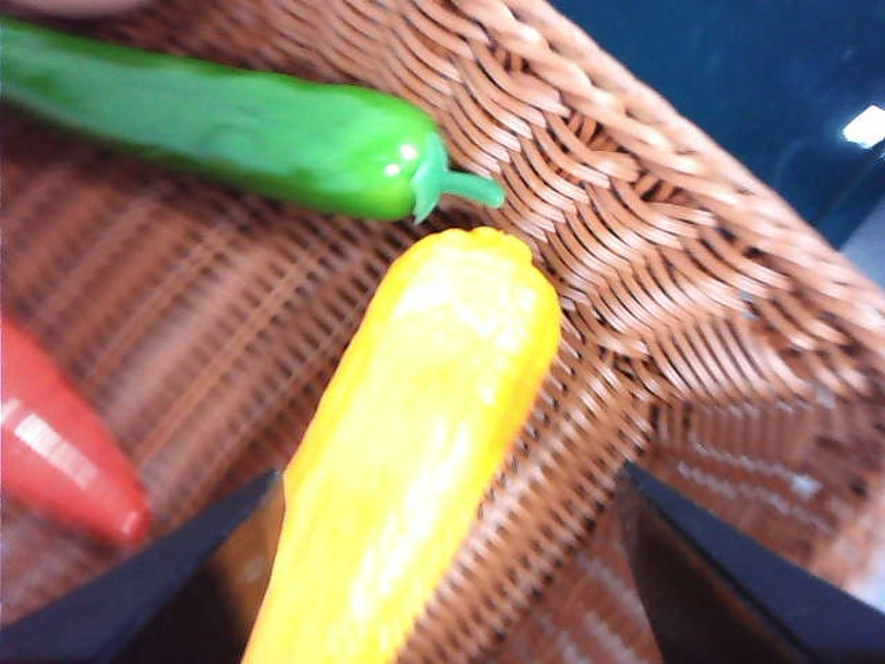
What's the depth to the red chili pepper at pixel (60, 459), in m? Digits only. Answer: 0.158
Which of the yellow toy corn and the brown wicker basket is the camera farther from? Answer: brown wicker basket
